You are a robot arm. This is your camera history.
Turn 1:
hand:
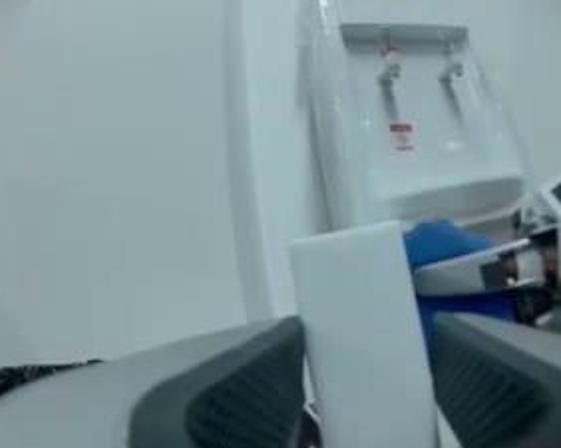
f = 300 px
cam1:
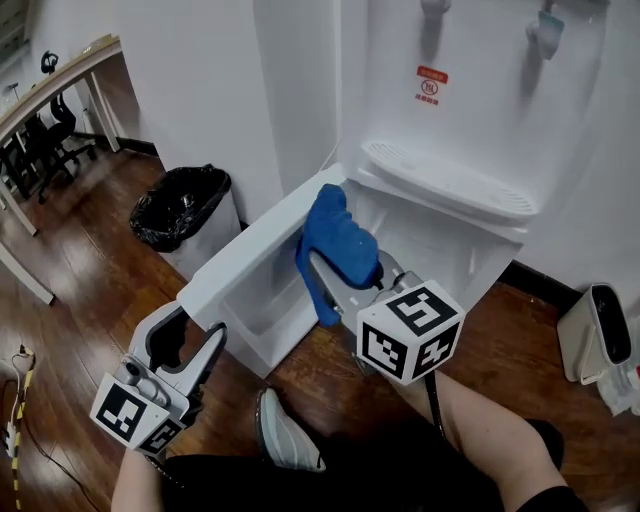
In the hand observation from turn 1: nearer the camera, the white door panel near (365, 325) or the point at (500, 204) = The white door panel near (365, 325).
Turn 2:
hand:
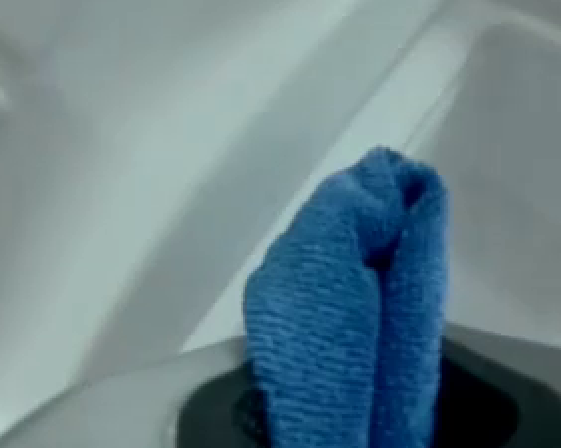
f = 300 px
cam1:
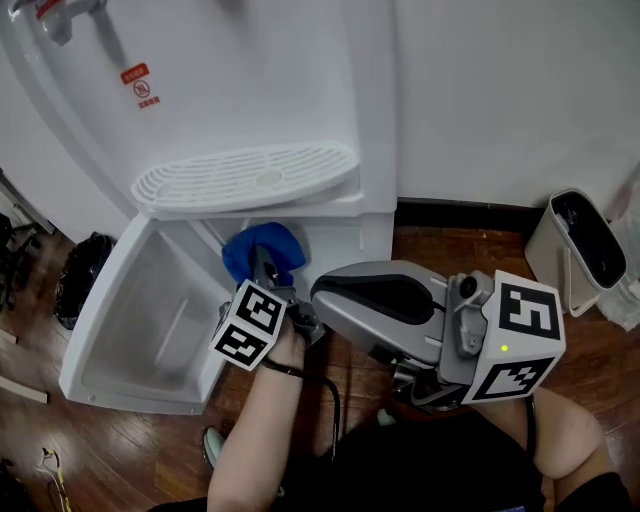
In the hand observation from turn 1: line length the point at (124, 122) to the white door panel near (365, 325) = 500 mm.
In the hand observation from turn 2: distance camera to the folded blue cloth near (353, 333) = 70 mm.
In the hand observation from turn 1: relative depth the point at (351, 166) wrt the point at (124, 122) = -78 mm.
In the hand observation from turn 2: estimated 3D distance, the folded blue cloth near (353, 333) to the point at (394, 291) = 16 mm.
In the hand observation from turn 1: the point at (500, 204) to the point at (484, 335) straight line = 393 mm.
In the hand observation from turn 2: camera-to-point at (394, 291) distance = 74 mm.
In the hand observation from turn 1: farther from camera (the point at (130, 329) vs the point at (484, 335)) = The point at (130, 329).
